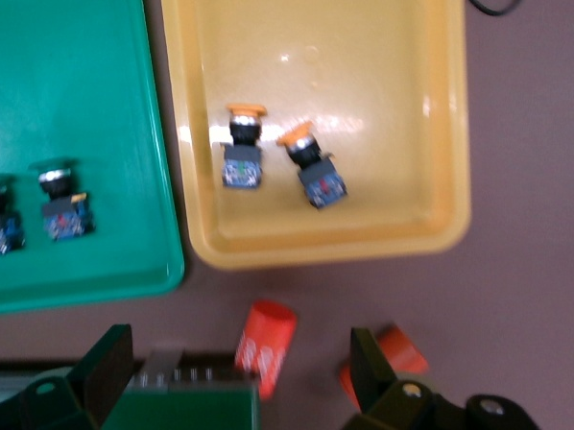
> Compute the x-y correction (end-effector frame, no approach) needed to point the gripper at the yellow tray at (355,51). Give it in centimetres. Reply in plain English.
Centering the claw on the yellow tray at (355,51) means moving it 10 centimeters right and 18 centimeters up.
> side-to-side offset of the green tray at (57,77) from fingertips
Give it in centimetres. Reply in plain English.
The off-center distance of the green tray at (57,77) from the gripper centerline is 20 centimeters left.
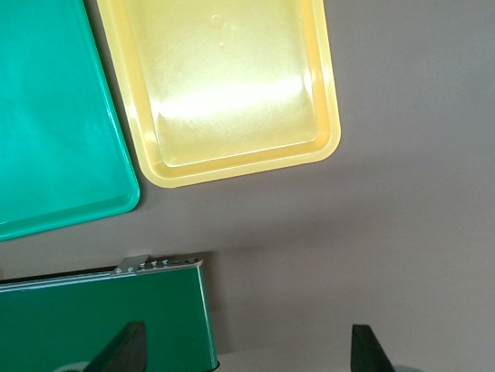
> Compute the x-y correction (end-effector frame, no approach) needed to point the gripper at the yellow tray at (223,67). Give it in centimetres. Reply in plain English.
Centering the claw on the yellow tray at (223,67) means moving it 5 centimeters left and 20 centimeters up.
> side-to-side offset of the green tray at (58,171) from fingertips
Give it in centimetres. Reply in plain English.
The off-center distance of the green tray at (58,171) from the gripper centerline is 28 centimeters left.
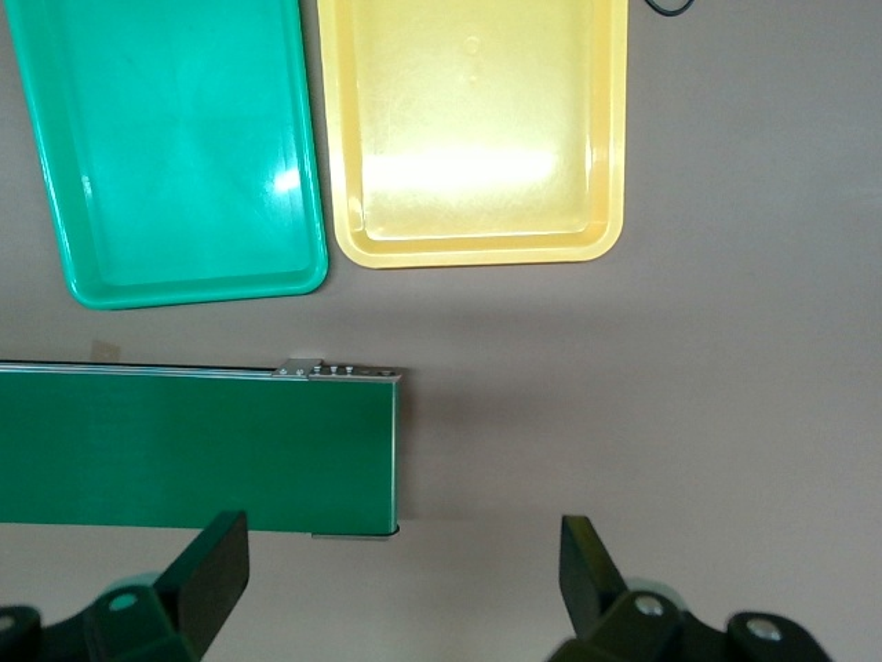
> Compute the x-y correction (end-effector frame, no approach) needed to point the gripper at the yellow tray at (476,111). Give it in centimetres. Reply in plain English.
Centering the claw on the yellow tray at (476,111) means moving it 4 centimeters right and 23 centimeters up.
